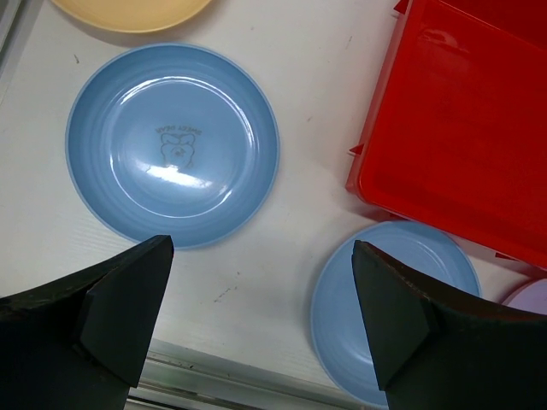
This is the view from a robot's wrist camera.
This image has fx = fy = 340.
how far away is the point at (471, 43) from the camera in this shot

40.1 cm, roughly.

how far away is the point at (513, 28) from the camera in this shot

40.2 cm, roughly.

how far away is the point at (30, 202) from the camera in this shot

32.0 cm, roughly.

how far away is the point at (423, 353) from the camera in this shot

7.8 cm, roughly.

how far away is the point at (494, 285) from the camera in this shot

40.1 cm, roughly.

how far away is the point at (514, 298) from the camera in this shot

38.9 cm, roughly.

